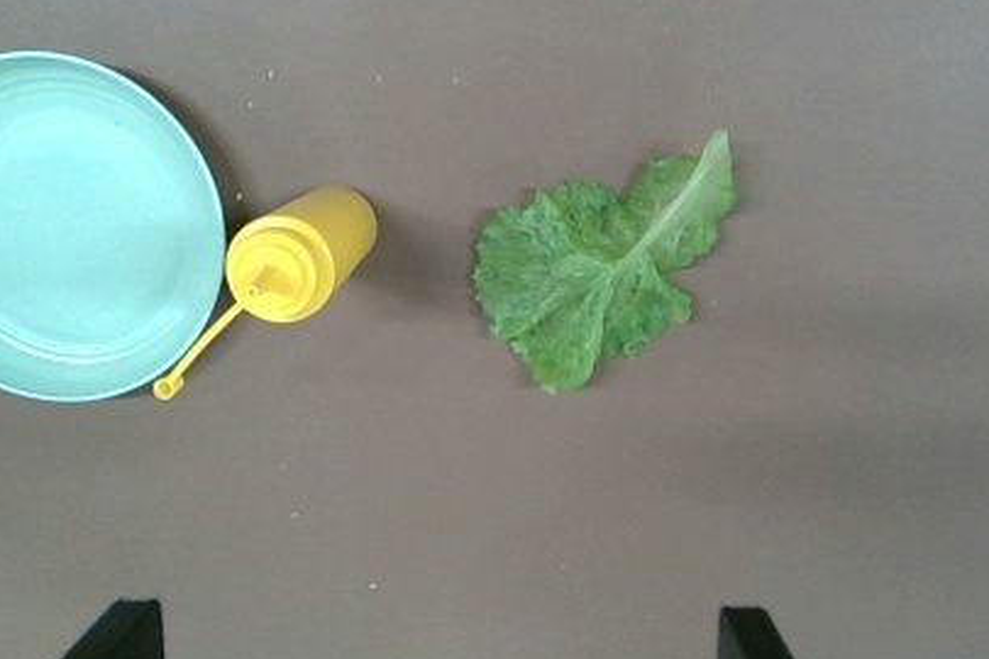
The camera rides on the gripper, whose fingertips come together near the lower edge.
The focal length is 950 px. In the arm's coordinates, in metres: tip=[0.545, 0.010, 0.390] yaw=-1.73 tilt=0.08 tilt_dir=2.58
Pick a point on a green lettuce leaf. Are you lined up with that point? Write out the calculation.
Green lettuce leaf: pixel (572, 286)
Going straight down, the gripper lands at: (505, 265)
Error right in the picture ~ 0.038 m
Error up in the picture ~ -0.011 m
Picture right, in the arm's axes = (cos(yaw), sin(yaw)) = (cos(-1.73), sin(-1.73)) = (-0.159, -0.987)
Picture up, in the arm's axes = (-sin(yaw), cos(yaw)) = (0.987, -0.159)
Move = error right * picture right + error up * picture up = 0.038 * (-0.159, -0.987) + (-0.011) * (0.987, -0.159) = (-0.017, -0.036) m
Target = tip + move = (0.545, 0.010) + (-0.017, -0.036) = (0.528, -0.026) m
Length of the move = sqrt((-0.017)**2 + (-0.036)**2) = 0.040 m
Lined up (within 0.02 m)? 0.040 >= 0.02, so no
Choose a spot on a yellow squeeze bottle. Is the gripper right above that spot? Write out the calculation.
Yellow squeeze bottle: pixel (291, 257)
Going straight down, the gripper lands at: (505, 265)
Error right in the picture ~ -0.086 m
Error up in the picture ~ 0.029 m
Picture right, in the arm's axes = (cos(yaw), sin(yaw)) = (cos(-1.73), sin(-1.73)) = (-0.159, -0.987)
Picture up, in the arm's axes = (-sin(yaw), cos(yaw)) = (0.987, -0.159)
Move = error right * picture right + error up * picture up = -0.086 * (-0.159, -0.987) + 0.029 * (0.987, -0.159) = (0.042, 0.080) m
Target = tip + move = (0.545, 0.010) + (0.042, 0.080) = (0.587, 0.090) m
Length of the move = sqrt(0.042**2 + 0.080**2) = 0.090 m
Lined up (within 0.02 m)? 0.090 >= 0.02, so no
